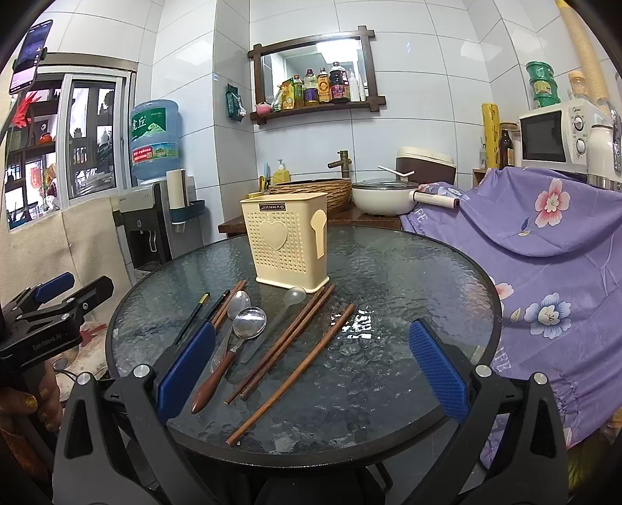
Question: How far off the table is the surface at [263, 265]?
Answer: Measured up from the table, the surface at [263, 265] is at 3.7 centimetres.

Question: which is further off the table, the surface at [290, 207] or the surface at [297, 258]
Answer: The one that's higher is the surface at [290, 207].

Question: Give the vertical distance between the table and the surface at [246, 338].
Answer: Measured up from the table, the surface at [246, 338] is at 0.0 centimetres.

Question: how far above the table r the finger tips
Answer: To bring its tips level with the table, the hand must descend 11.9 centimetres.

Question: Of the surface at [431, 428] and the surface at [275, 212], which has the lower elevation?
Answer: The one that's lower is the surface at [431, 428].

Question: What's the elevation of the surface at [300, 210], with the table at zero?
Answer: Relative to the table, the height of the surface at [300, 210] is 14.1 centimetres.

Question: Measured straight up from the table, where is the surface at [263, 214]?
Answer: Measured up from the table, the surface at [263, 214] is at 13.3 centimetres.

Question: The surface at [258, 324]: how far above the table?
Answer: The surface at [258, 324] is 1.6 centimetres above the table.

